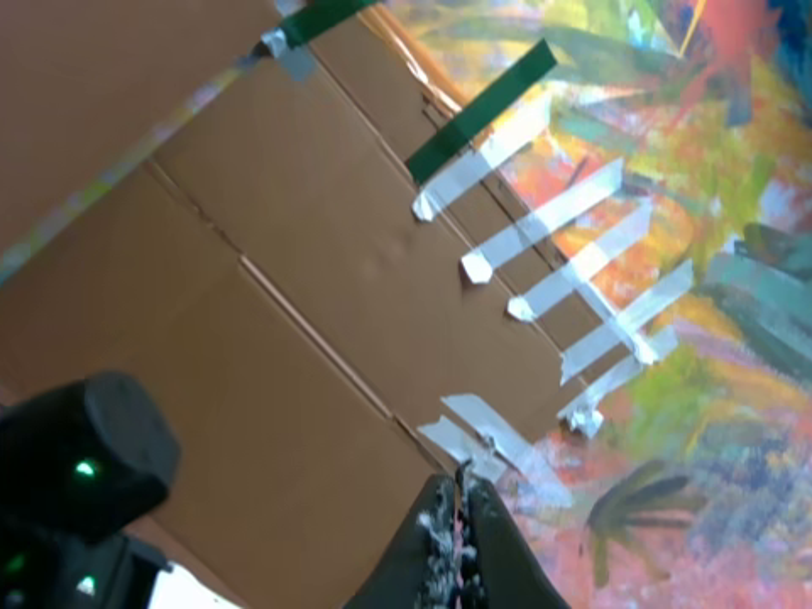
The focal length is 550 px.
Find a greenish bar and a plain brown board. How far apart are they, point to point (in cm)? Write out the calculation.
Greenish bar: pixel (537, 61), depth ≈ 94.4 cm
Plain brown board: pixel (281, 163), depth ≈ 90.4 cm
Offset in the image plane ≈ 46.5 cm
Depth offset = 94.4 - 90.4 = 4.0 cm
Straight-line distance = sqrt(offset in the image plane^2 + depth offset^2) = sqrt(46.5^2 + 4.0^2) = 46.7 cm
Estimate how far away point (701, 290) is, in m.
1.045
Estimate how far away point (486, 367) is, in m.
1.004
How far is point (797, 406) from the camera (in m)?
1.113
